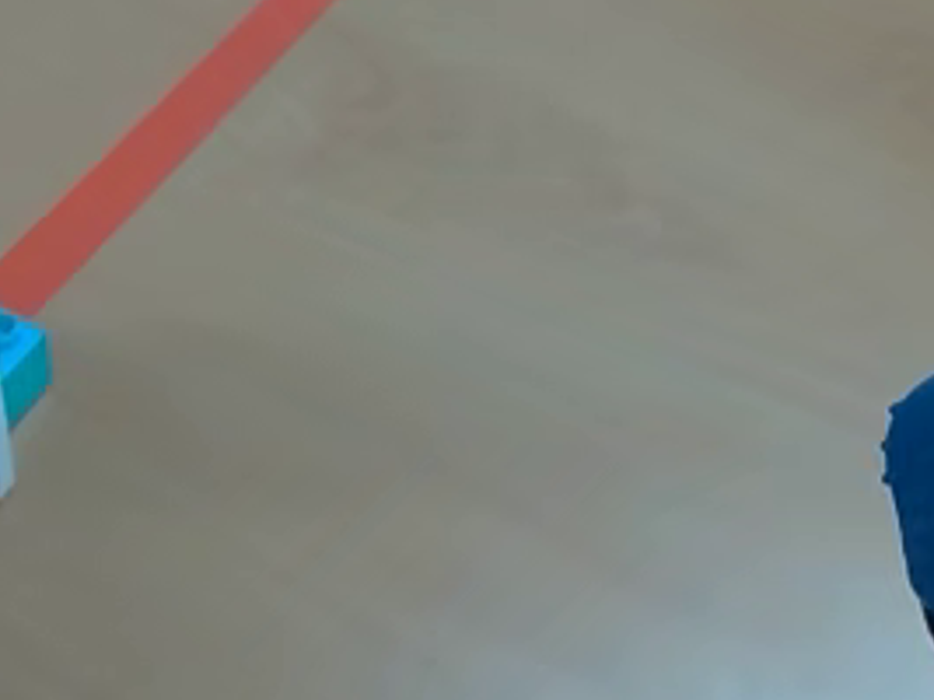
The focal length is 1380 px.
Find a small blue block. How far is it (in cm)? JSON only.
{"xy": [22, 348], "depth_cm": 34.0}
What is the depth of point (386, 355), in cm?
37.5
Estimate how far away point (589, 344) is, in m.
0.385
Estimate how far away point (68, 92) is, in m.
0.421
